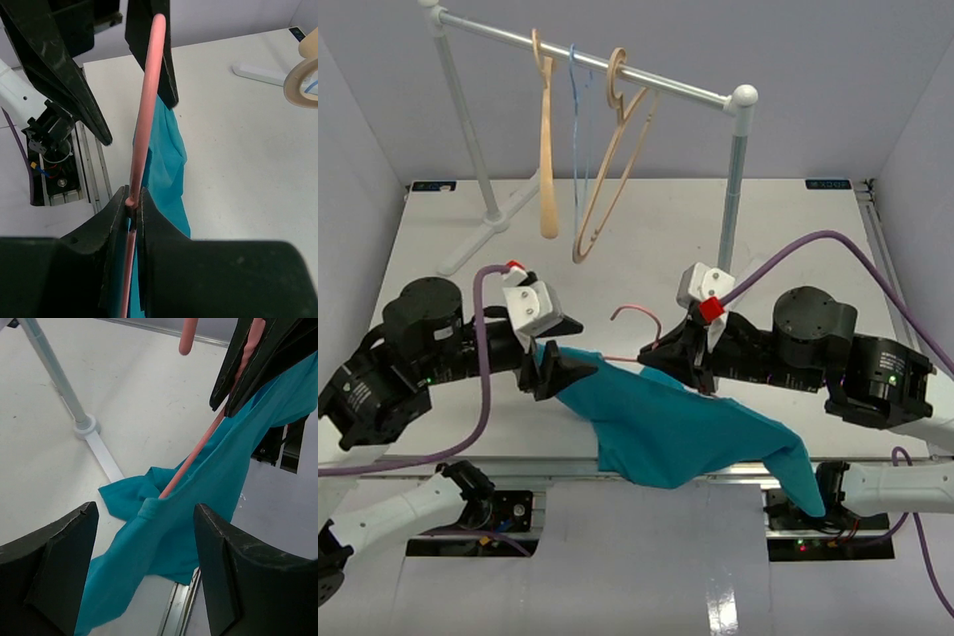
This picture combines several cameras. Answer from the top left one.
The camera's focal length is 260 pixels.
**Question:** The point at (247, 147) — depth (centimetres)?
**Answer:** Estimated at 62.3cm.

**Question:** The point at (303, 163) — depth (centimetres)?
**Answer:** Estimated at 60.8cm.

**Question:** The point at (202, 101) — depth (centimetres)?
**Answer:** Estimated at 68.4cm.

